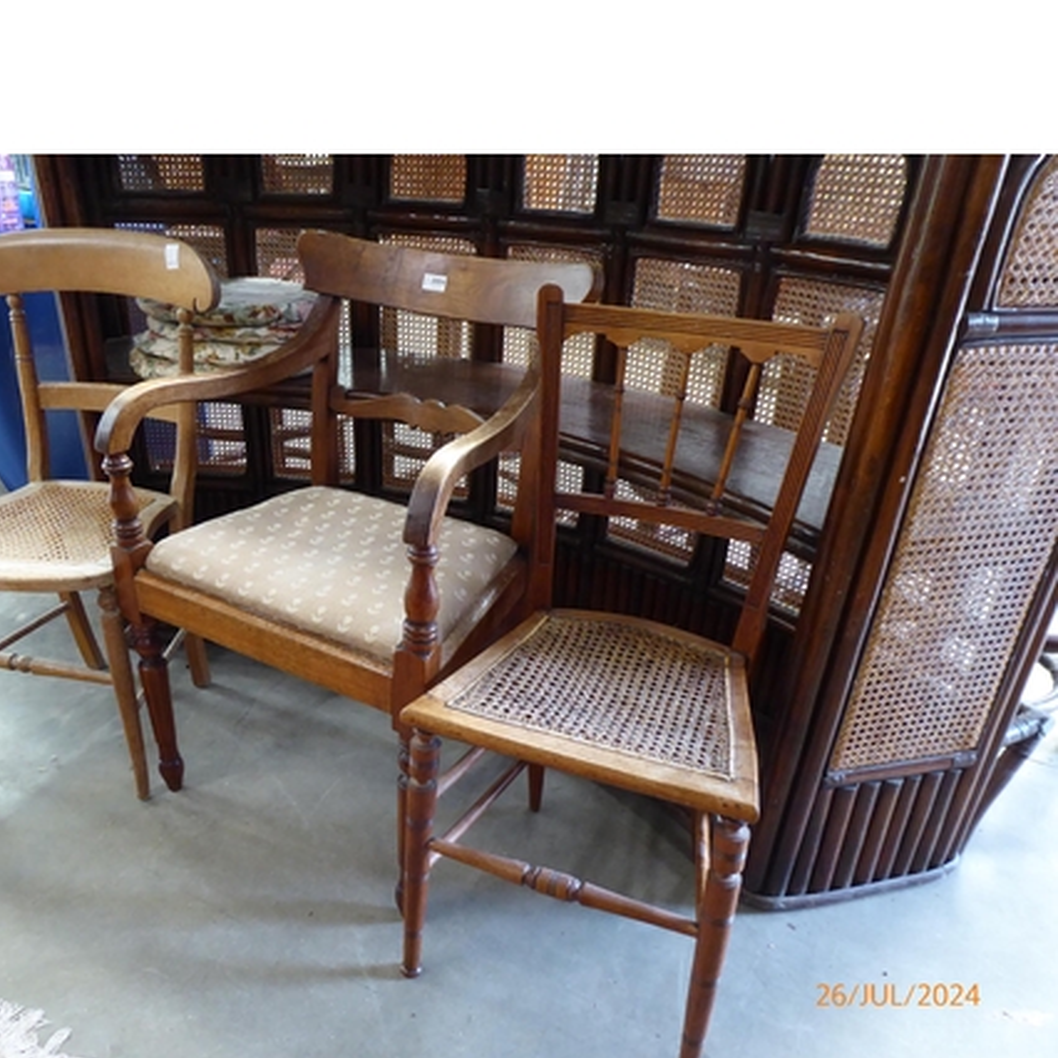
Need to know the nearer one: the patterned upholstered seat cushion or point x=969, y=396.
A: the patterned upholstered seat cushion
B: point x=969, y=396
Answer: B: point x=969, y=396
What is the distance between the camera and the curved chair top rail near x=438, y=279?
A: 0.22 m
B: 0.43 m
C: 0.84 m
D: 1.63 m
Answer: D: 1.63 m
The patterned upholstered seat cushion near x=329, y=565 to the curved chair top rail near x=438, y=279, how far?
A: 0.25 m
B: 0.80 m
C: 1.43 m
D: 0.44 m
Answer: D: 0.44 m
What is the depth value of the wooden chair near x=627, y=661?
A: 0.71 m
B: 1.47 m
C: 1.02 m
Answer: B: 1.47 m
